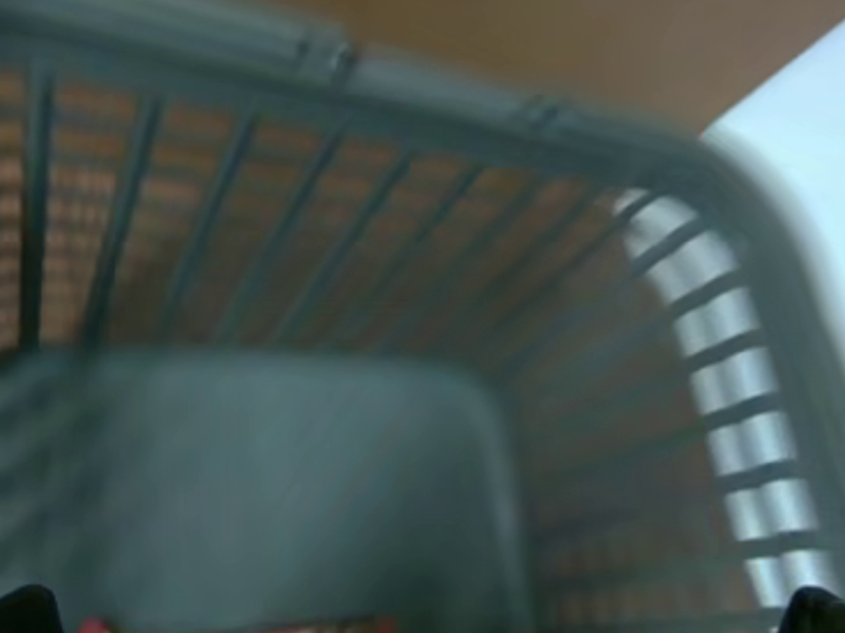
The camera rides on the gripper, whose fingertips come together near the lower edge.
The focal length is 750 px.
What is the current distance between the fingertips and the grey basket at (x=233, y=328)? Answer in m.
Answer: Around 0.371 m
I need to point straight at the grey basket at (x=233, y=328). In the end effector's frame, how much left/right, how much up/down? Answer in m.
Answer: 0.109 m left, 0.106 m down
